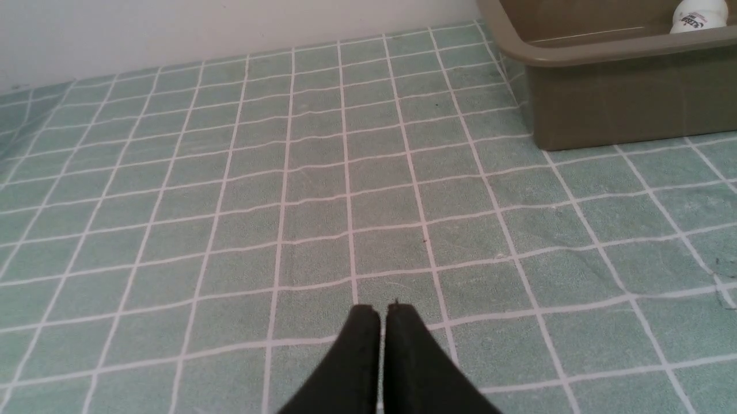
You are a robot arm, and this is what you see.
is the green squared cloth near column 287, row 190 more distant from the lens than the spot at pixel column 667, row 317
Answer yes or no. Yes
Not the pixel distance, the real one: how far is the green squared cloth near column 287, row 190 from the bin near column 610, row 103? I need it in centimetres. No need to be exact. 22 cm
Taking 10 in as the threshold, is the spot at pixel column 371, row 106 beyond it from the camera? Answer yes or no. Yes
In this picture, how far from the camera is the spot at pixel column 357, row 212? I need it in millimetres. 346 mm
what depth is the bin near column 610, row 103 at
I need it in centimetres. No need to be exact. 33 cm
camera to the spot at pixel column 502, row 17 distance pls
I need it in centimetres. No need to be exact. 33 cm
